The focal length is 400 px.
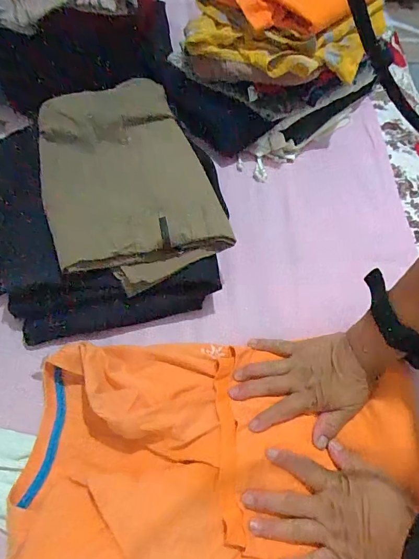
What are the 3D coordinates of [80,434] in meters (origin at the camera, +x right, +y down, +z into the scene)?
(-0.132, 0.159, 0.409)

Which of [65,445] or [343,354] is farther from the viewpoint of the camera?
[343,354]

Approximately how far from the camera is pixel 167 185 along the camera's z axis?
0.504 metres

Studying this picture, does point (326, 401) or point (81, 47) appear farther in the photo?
point (81, 47)

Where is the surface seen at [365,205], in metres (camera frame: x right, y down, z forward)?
(0.235, -0.111, 0.597)

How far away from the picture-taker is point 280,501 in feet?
1.288

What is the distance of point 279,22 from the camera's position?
53.1 centimetres

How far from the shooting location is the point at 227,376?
1.496 feet

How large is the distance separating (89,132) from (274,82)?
0.855ft

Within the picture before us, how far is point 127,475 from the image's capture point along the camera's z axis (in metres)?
0.386

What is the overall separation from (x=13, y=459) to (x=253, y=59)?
0.568m

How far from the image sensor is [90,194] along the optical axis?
478mm

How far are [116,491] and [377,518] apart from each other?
23.9 centimetres

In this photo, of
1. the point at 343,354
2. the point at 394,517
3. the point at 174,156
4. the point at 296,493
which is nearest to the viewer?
the point at 394,517

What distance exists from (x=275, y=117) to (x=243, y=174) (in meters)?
0.095

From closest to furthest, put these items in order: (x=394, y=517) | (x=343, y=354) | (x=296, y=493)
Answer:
(x=394, y=517) < (x=296, y=493) < (x=343, y=354)

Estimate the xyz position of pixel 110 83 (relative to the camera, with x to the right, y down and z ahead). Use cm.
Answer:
(-14.9, -29.5, 60.0)

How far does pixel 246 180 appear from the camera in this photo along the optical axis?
59.9 cm

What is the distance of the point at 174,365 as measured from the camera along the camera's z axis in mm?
450

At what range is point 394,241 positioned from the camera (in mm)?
559

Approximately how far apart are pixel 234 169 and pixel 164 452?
410 mm

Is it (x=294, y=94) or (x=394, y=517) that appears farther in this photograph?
(x=294, y=94)

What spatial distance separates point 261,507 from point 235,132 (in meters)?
0.511
